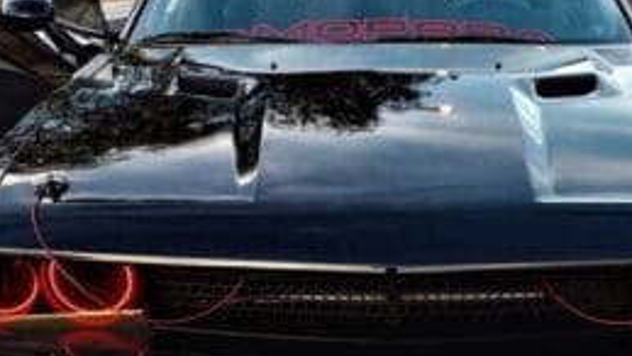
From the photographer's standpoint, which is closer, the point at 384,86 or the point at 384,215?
the point at 384,215

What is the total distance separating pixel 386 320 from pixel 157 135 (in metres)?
0.79

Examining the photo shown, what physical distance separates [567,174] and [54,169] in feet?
3.52

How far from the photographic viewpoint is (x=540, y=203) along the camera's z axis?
2.10 meters

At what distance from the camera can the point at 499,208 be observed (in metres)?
2.07

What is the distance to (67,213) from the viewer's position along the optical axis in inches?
84.9

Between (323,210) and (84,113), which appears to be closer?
(323,210)

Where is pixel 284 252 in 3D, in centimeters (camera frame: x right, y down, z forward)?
(-6, 14, 202)

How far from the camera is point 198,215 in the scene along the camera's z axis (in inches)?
82.6

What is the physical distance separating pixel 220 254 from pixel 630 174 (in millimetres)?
869

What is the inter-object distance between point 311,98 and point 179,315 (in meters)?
0.81

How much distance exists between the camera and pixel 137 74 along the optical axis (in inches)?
124

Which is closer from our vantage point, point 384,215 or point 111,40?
point 384,215

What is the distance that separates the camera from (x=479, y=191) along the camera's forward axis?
2.13 m

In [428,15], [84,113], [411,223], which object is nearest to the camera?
[411,223]

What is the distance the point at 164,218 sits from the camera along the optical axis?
83.0 inches

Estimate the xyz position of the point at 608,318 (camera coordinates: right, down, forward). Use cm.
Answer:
(56, 27, 206)

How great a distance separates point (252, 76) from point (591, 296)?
49.8 inches

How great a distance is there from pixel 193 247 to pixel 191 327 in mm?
166

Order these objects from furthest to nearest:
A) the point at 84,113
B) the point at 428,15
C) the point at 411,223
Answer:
the point at 428,15 > the point at 84,113 > the point at 411,223

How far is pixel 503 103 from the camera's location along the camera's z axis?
2.68 metres

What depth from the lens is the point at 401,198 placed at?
211cm

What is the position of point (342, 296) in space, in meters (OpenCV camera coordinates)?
(0.05, 0.22, 2.04)
